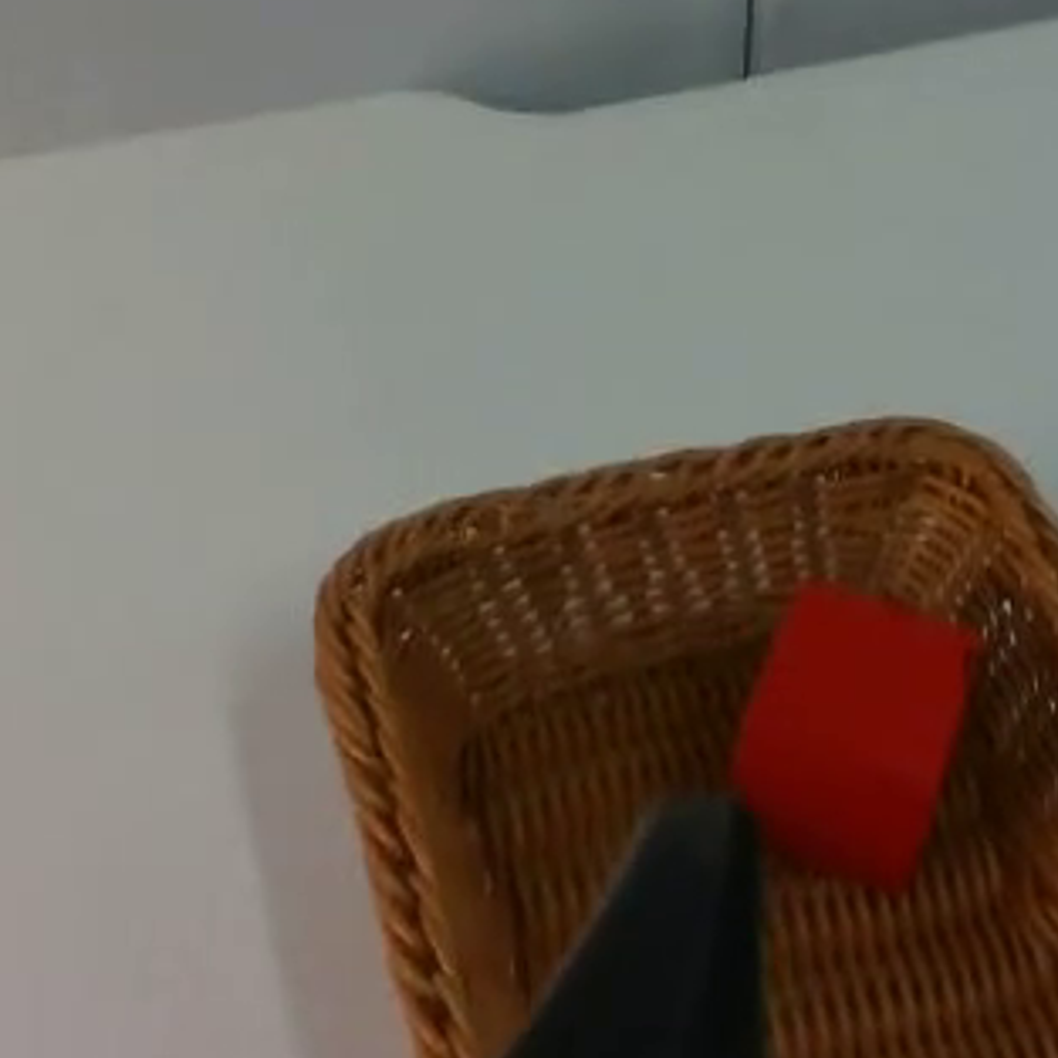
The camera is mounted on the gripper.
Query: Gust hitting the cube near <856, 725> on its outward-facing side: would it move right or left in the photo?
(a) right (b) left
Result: (b)
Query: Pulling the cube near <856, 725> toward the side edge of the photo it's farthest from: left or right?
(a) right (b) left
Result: (b)
